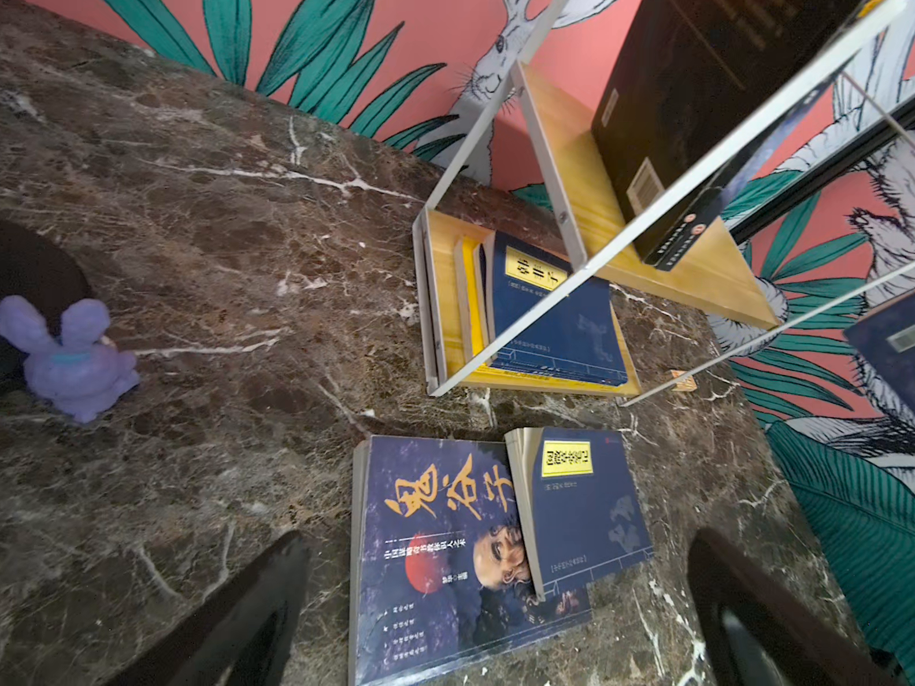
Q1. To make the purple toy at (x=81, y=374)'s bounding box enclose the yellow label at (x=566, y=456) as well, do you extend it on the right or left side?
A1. Right

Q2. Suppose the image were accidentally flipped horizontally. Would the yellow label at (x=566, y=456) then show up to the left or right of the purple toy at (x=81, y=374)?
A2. Left

